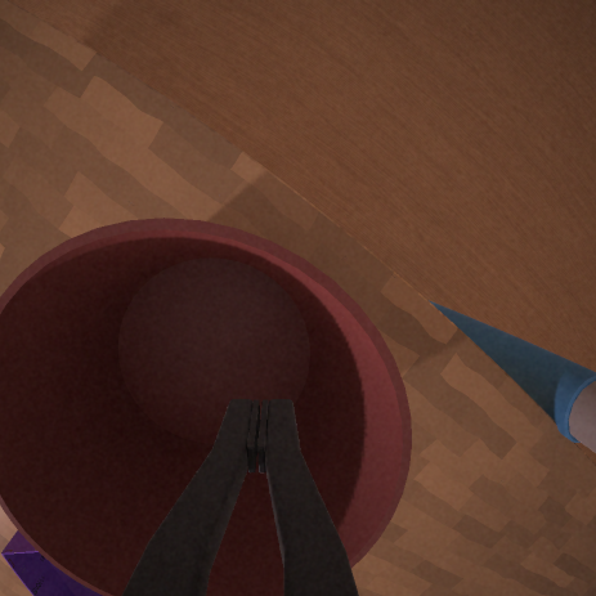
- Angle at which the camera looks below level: 80 degrees
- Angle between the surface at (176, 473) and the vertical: 7 degrees
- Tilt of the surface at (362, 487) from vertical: 6 degrees
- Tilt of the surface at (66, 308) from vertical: 6 degrees
